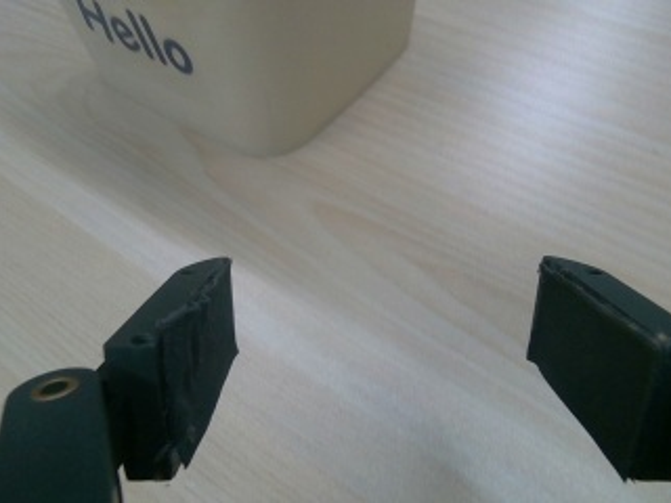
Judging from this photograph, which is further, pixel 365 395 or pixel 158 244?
pixel 158 244

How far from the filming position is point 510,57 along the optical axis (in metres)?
0.259

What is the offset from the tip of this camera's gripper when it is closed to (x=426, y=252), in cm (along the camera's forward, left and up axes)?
(7.3, -2.7, 0.8)

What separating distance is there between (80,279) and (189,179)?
63 millimetres

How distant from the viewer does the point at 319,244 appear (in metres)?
0.188

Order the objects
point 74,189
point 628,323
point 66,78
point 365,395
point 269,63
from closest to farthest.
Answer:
point 628,323
point 365,395
point 269,63
point 74,189
point 66,78

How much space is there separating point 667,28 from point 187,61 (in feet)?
0.937

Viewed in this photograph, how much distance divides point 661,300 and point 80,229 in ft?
0.773

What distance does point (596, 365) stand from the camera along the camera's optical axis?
76 millimetres

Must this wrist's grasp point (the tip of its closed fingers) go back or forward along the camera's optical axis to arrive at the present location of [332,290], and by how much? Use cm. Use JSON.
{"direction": "forward", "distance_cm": 6.4}

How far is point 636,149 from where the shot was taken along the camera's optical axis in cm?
21.7

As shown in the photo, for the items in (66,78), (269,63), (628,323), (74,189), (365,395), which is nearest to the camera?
(628,323)

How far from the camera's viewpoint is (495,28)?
0.910ft

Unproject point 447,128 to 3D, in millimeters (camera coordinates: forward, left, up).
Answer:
(226, -56, 61)

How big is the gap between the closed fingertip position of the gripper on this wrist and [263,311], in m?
0.071

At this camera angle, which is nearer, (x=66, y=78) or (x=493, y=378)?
(x=493, y=378)

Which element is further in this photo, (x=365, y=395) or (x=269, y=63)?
(x=269, y=63)

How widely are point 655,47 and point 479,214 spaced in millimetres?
178

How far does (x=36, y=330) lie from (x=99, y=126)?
11.2cm

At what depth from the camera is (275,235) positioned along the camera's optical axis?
0.626 ft

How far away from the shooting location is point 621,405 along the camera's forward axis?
0.071 metres

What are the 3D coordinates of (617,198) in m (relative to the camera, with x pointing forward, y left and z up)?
(0.199, -0.125, 0.024)

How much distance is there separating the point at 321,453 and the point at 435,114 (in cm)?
17.0

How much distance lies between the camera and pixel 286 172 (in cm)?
21.1

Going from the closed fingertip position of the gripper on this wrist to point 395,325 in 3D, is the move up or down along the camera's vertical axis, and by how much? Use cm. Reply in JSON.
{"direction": "down", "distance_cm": 1.9}

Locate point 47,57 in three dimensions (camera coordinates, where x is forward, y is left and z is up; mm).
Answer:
(265, 168, 113)

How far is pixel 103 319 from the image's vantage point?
0.171 meters
